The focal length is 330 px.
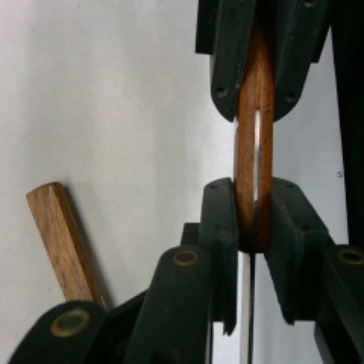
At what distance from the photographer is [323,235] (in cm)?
6.7

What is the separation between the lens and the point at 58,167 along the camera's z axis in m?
0.169

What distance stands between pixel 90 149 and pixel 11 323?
0.090 metres

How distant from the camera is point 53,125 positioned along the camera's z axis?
172 millimetres

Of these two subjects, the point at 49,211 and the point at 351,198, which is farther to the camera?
the point at 351,198

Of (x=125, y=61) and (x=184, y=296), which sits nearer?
(x=184, y=296)

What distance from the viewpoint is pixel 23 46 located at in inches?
7.05

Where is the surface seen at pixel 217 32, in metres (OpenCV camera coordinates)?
(0.009, -0.038, 0.083)

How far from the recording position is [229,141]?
16.0cm

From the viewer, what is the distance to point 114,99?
17.0 centimetres

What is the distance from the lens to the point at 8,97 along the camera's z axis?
17.7 centimetres

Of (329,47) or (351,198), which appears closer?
(329,47)

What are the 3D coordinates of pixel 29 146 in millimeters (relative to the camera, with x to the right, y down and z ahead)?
(-74, -18, 172)

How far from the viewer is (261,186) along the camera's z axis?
3.30 inches

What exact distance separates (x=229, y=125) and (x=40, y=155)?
0.095 m

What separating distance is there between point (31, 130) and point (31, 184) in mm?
27

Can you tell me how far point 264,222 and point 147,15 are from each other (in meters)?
0.136
